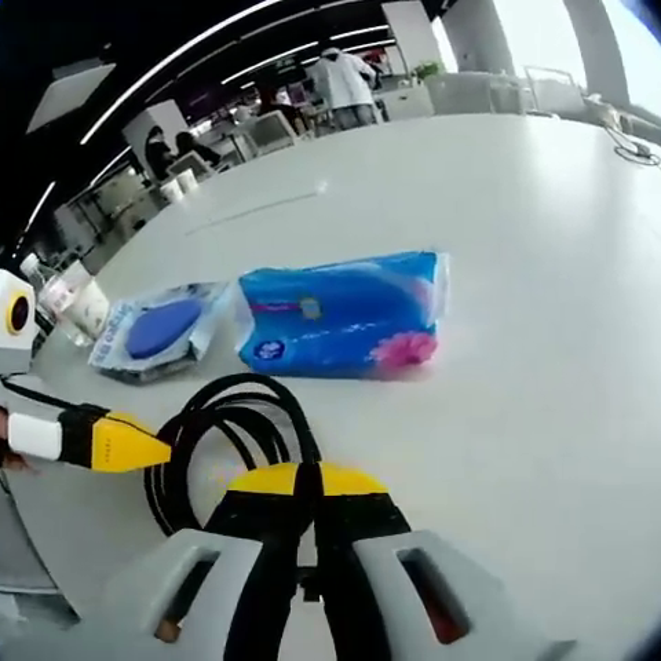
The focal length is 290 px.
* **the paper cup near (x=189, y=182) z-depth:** 96.1 centimeters.
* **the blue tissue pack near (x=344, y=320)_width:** 7.2 centimeters.
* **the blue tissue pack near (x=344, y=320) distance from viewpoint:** 18.5 centimeters.
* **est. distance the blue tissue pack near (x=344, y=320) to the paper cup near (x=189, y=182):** 108.8 centimeters.
